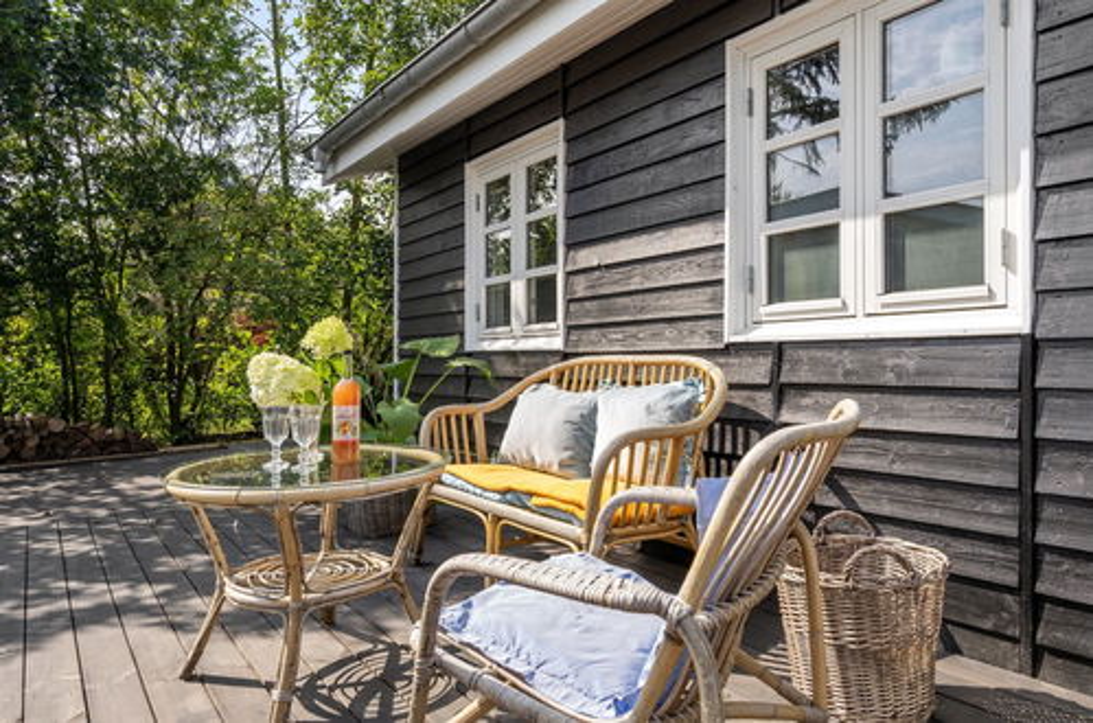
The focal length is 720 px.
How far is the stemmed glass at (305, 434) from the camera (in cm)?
210.5
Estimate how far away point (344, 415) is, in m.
2.195
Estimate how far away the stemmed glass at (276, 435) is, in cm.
206.1
